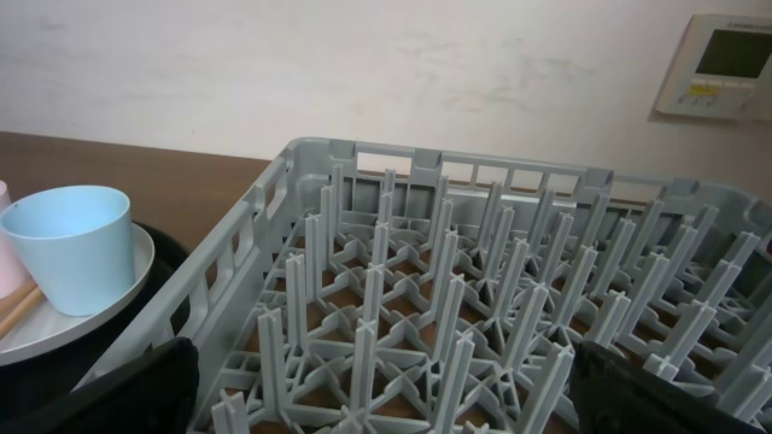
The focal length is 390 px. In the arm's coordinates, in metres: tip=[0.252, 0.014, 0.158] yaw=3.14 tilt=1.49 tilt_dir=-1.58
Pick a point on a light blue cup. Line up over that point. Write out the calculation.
Light blue cup: at (66, 246)
Spot straight below the gripper: below the picture
Offset right in the picture ≈ -0.211 m
Offset up in the picture ≈ 0.156 m
Picture right, in the arm's axes = (cos(yaw), sin(yaw)) = (cos(3.14), sin(3.14)) = (-1.000, 0.002)
Picture up, in the arm's axes = (-sin(yaw), cos(yaw)) = (-0.002, -1.000)
Move = offset right · picture right + offset up · picture up = -0.211 · (-1.000, 0.002) + 0.156 · (-0.002, -1.000) = (0.211, -0.156) m
New position = tip + move = (0.252, 0.014) + (0.211, -0.156) = (0.463, -0.142) m
Distance to move = √(0.211² + (-0.156)²) = 0.262 m
Already lined up (within 0.02 m)? 0.262 ≥ 0.02, so no
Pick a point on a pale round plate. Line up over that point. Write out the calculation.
Pale round plate: at (134, 276)
Spot straight below the gripper: below the picture
Offset right in the picture ≈ -0.200 m
Offset up in the picture ≈ 0.196 m
Picture right, in the arm's axes = (cos(yaw), sin(yaw)) = (cos(3.14), sin(3.14)) = (-1.000, 0.002)
Picture up, in the arm's axes = (-sin(yaw), cos(yaw)) = (-0.002, -1.000)
Move = offset right · picture right + offset up · picture up = -0.200 · (-1.000, 0.002) + 0.196 · (-0.002, -1.000) = (0.200, -0.196) m
New position = tip + move = (0.252, 0.014) + (0.200, -0.196) = (0.452, -0.182) m
Distance to move = √(0.200² + (-0.196)²) = 0.280 m
Already lined up (within 0.02 m)? 0.280 ≥ 0.02, so no
